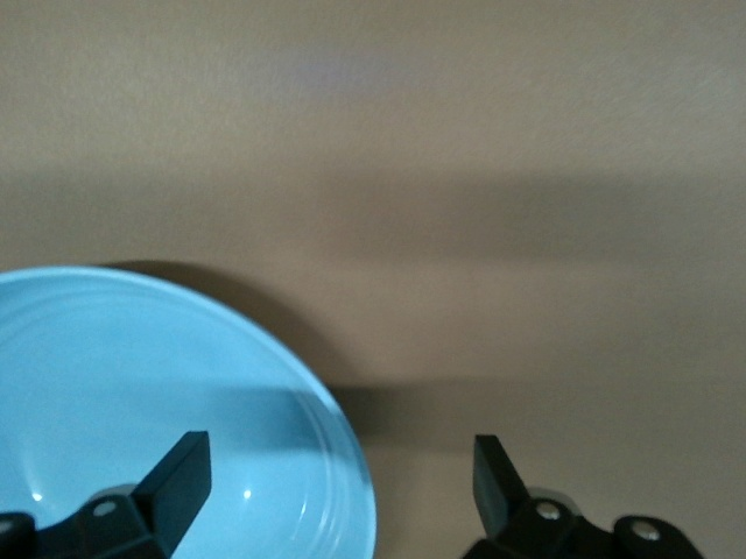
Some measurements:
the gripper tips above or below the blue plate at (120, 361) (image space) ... Below
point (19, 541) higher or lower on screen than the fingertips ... Lower
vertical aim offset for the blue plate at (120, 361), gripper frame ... Up by 2.7 cm
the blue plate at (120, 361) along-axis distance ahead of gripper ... 1.3 cm
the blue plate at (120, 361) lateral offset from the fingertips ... Left by 8.8 cm
